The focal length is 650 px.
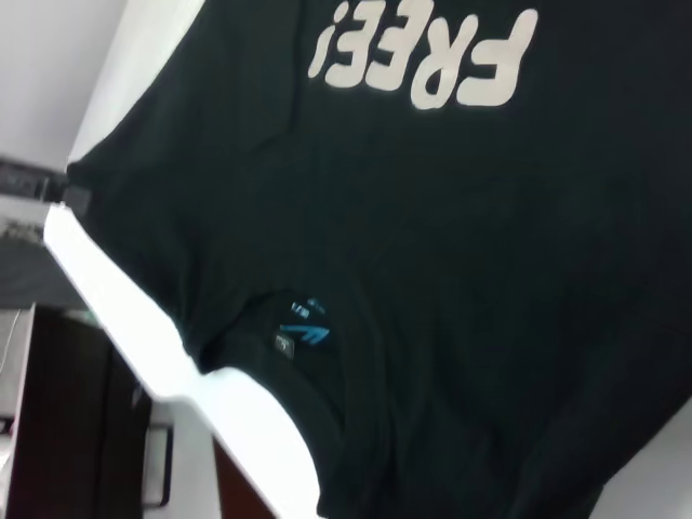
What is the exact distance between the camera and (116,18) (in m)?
0.82

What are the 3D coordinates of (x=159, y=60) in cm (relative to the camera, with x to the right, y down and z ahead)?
(-19.1, -19.9, 65.2)

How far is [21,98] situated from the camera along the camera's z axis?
2.652ft

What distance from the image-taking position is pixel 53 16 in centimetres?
79.2

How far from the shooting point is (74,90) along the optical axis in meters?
0.84

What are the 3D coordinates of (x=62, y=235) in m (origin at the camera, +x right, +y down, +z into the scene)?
(-0.317, -0.029, 0.720)

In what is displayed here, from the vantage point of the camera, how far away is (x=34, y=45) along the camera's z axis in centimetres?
79.4

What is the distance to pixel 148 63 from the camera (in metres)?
0.67

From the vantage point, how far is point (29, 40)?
78.9cm

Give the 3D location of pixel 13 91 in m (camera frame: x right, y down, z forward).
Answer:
(-0.410, -0.206, 0.801)

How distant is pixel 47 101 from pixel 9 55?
0.07m

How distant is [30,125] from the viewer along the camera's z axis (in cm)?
82.7

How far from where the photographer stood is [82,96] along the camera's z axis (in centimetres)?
84.4
